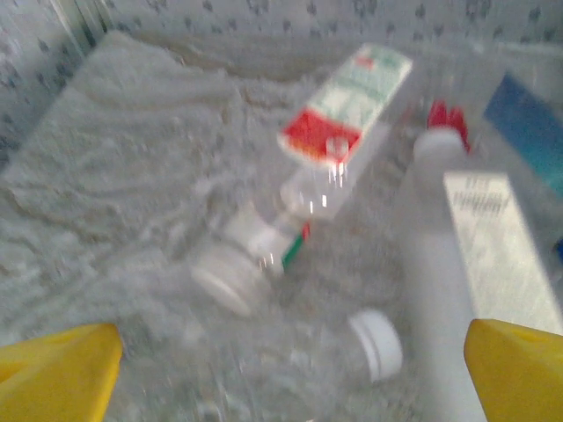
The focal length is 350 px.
Query: In this picture, how far from the camera is the red-and-white labelled bottle at (x=343, y=105)? Use millimetres.
Result: 210 mm
Query: Where in the image can you see a white cap?
Result: (x=373, y=345)
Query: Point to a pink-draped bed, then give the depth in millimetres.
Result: Not in the image
